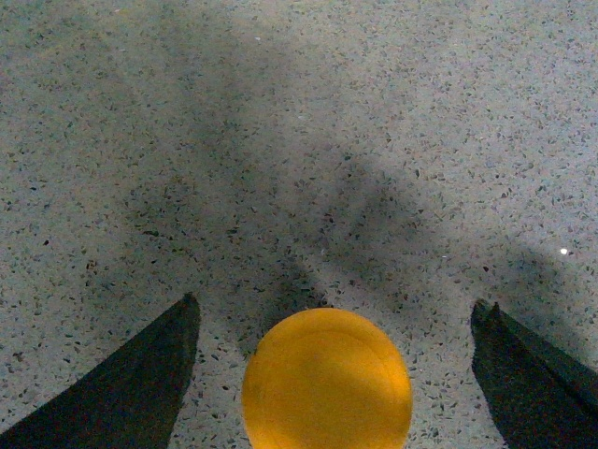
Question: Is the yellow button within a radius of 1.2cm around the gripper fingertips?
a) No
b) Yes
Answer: a)

